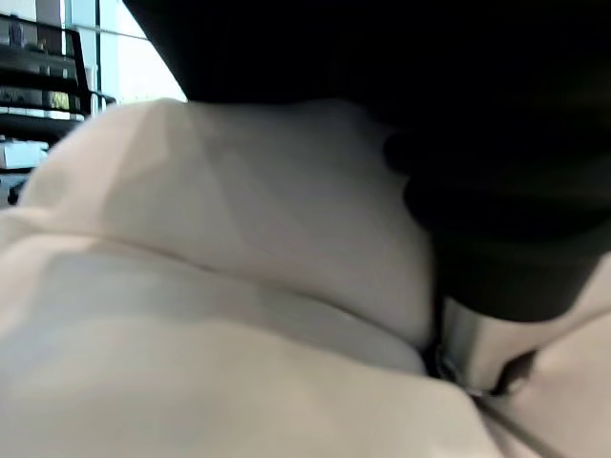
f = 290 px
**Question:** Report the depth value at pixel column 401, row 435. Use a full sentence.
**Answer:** The distance between the lens and pixel column 401, row 435 is 79 mm.

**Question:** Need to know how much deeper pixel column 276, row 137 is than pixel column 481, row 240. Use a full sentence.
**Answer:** Along the optical axis, pixel column 276, row 137 lies beyond pixel column 481, row 240 by 22 mm.

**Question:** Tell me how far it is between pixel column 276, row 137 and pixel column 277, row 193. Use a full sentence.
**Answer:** The straight-line distance between pixel column 276, row 137 and pixel column 277, row 193 is 18 mm.

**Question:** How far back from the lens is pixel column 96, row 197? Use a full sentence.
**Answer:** In this image, the depth of pixel column 96, row 197 is roughly 104 mm.

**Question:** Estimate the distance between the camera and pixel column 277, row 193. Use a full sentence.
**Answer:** Pixel column 277, row 193 appears at a camera distance of 94 mm.

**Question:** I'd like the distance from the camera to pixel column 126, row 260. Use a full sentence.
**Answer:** Looking through the camera, pixel column 126, row 260 is about 101 mm away.

